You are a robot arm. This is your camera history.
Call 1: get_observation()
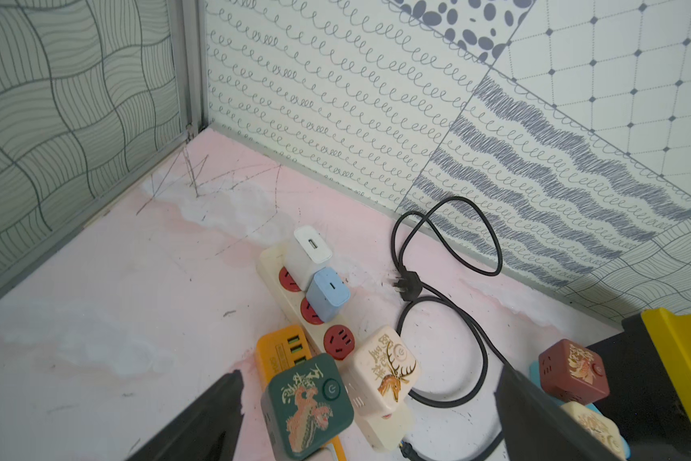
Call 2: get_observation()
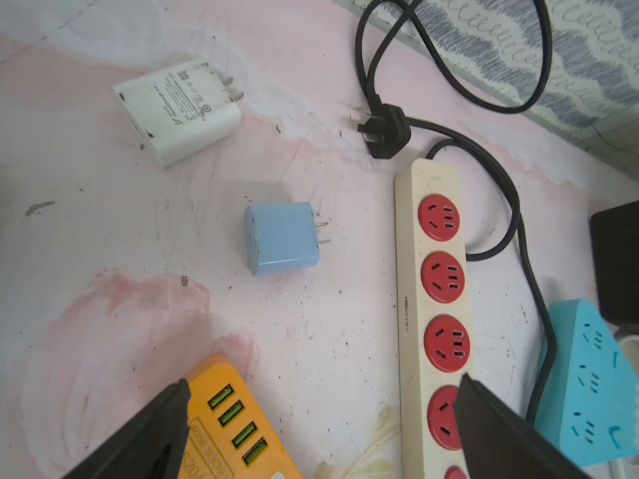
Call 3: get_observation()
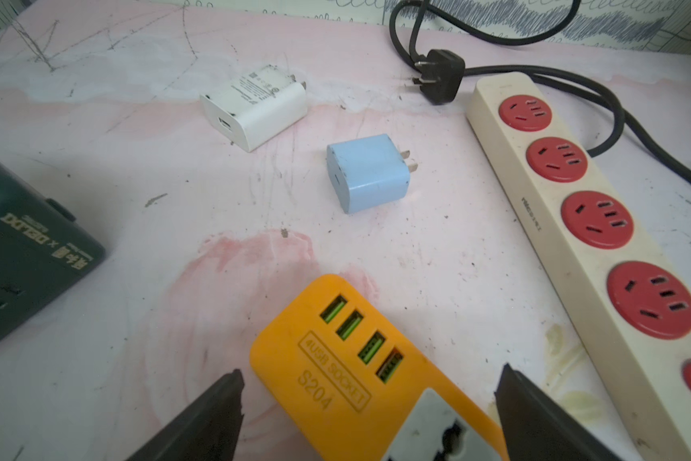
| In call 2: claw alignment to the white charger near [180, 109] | 85 millimetres left, then 76 millimetres up |
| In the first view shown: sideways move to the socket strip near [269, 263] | 126 millimetres left |
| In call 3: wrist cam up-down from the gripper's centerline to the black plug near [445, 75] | 97 millimetres up |
